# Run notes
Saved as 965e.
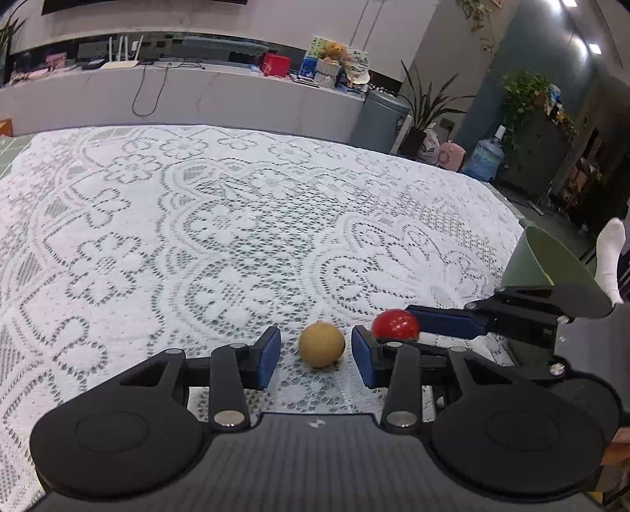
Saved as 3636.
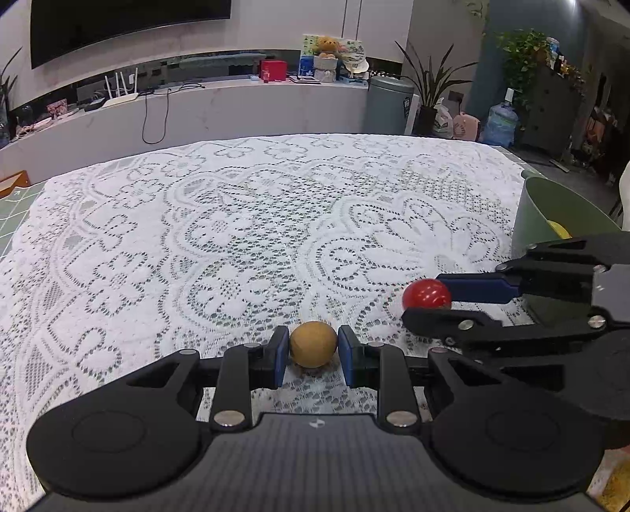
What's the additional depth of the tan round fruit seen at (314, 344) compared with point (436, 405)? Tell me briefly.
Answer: By about 6.6 cm.
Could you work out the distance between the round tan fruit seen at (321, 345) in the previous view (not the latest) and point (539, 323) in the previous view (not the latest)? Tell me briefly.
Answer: Roughly 12.5 cm in a straight line.
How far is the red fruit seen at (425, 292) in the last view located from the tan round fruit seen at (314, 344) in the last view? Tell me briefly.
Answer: The distance is about 7.2 cm.
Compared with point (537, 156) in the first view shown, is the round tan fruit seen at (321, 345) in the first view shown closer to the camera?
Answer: Yes.
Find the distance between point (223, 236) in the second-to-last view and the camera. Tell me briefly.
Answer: It's about 22.2 cm away.
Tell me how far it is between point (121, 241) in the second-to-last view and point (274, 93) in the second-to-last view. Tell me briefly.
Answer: roughly 148.2 cm
